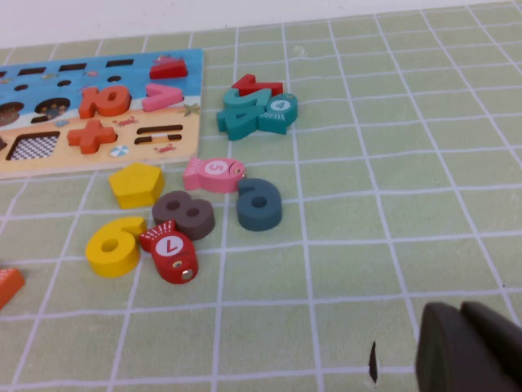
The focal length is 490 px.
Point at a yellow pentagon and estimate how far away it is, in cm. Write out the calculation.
Pixel: (136, 184)
Edges: (114, 193), (162, 177)
Size in pixels = sqrt((162 - 114)^2 + (193 - 177)^2) = 51 px
Physical size ≈ 3.2 cm
Distance from the camera = focal length * physical size / size in pixels = 490 * 3.2 / 51 = 30.7 cm
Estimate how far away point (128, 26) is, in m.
0.496
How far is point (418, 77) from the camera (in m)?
0.404
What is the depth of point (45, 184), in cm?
33.8
